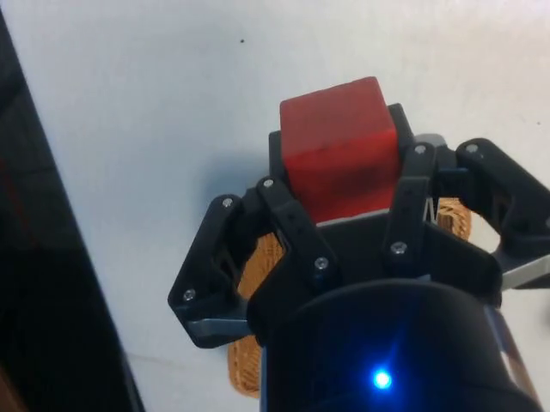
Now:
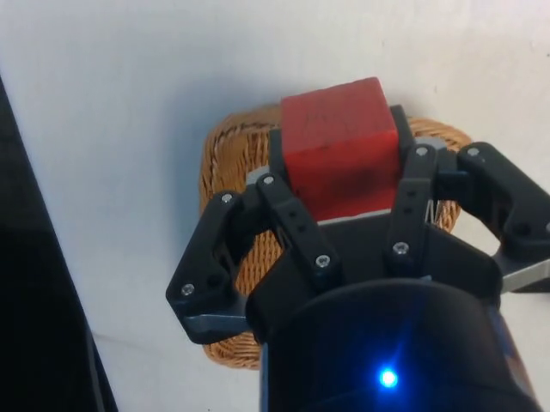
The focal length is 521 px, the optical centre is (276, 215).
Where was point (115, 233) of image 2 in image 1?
[150, 280]
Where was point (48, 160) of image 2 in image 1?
[92, 222]
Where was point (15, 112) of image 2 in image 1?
[64, 183]
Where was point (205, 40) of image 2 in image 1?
[228, 123]
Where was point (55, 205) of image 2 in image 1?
[98, 258]
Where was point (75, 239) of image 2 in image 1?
[115, 285]
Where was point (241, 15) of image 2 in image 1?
[258, 102]
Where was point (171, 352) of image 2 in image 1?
[201, 380]
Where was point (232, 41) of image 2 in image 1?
[251, 123]
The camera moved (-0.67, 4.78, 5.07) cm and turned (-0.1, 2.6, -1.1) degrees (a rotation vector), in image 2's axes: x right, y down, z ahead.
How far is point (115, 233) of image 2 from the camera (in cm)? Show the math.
Match in image 1: (150, 280)
Lens distortion: small
Without the rotation = (150, 280) rotated by (0.1, -2.6, 1.1) degrees = (123, 277)
Parallax in y = 277 - 233 = 44 px
Pixels from centre = 277 - 215 = 62 px
Depth = (focal length * move down - pixels from centre * move ahead) / parallax = (521 * 4.78 - 62 * 5.07) / 44 = (2490.38 - 314.34) / 44 = 2176.04 / 44 = 49.5 cm
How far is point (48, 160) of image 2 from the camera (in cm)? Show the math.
Match in image 1: (92, 222)
Lens distortion: small
Without the rotation = (92, 222) rotated by (0.1, -2.6, 1.1) degrees = (65, 217)
Parallax in y = 217 - 160 = 57 px
Pixels from centre = 217 - 215 = 2 px
Depth = (focal length * move down - pixels from centre * move ahead) / parallax = (521 * 4.78 - 2 * 5.07) / 57 = (2490.38 - 10.14) / 57 = 2480.24 / 57 = 43.5 cm
